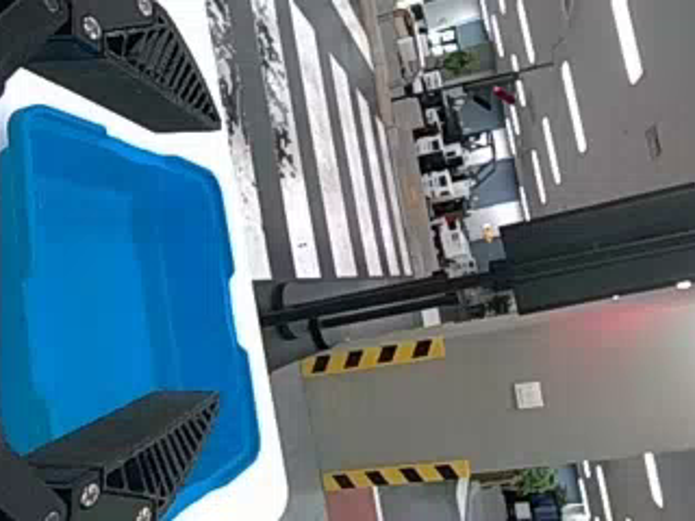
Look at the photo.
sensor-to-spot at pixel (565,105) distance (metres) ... 6.6
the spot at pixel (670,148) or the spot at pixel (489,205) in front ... spot at pixel (670,148)
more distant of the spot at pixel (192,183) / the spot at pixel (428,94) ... spot at pixel (428,94)
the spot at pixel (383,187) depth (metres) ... 5.8
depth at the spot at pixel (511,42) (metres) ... 7.7
